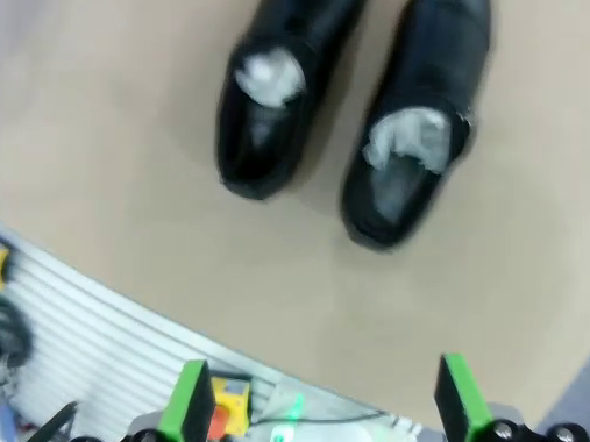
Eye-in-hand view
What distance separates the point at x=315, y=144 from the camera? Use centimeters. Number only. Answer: 38.1
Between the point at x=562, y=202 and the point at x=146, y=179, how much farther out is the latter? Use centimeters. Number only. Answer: 6.0
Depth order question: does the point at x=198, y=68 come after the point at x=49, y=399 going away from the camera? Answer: No.
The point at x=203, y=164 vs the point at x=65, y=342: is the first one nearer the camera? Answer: Yes.
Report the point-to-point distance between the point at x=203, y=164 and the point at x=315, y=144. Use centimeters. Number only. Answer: 11.1
